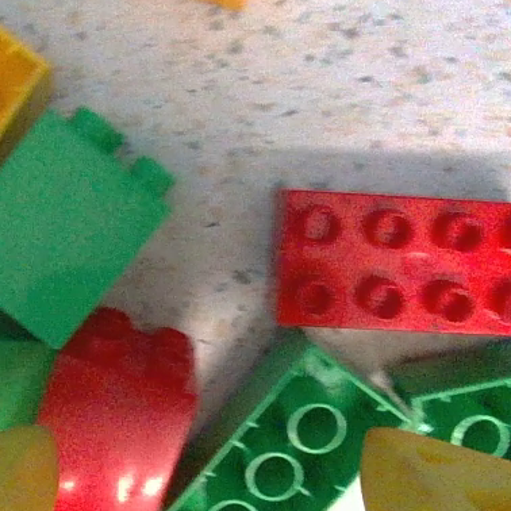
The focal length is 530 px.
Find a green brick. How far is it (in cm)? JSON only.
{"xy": [275, 467], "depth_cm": 13.1}
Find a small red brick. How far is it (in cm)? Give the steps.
Location: (122, 419)
Edges: (43, 400), (183, 446)
Apparent size = √((183 − 43)² + (446 − 400)²) = 147 px
True size ≈ 3.2 cm
Depth = focal length × true size ÷ apparent size = 530 × 3.2 ÷ 147 = 11.5 cm
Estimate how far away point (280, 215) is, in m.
0.125
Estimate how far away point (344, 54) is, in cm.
13.1
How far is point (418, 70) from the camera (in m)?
0.132
